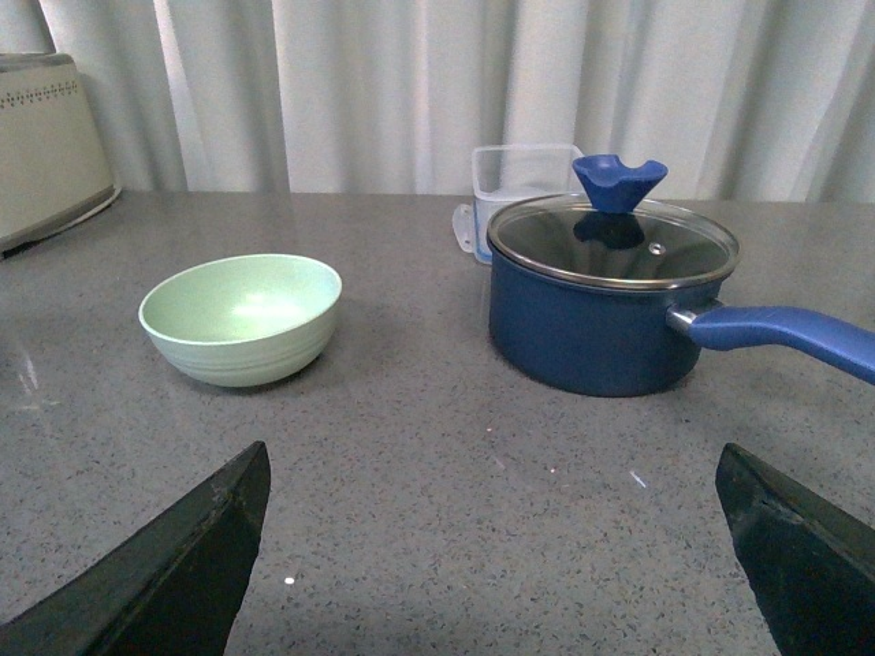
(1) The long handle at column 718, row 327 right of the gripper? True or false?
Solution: True
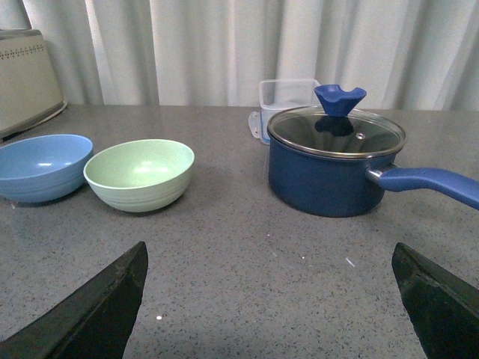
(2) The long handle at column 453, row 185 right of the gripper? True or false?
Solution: True
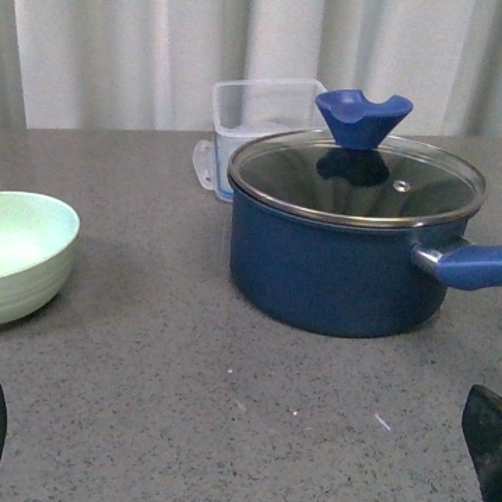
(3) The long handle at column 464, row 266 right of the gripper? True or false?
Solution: True
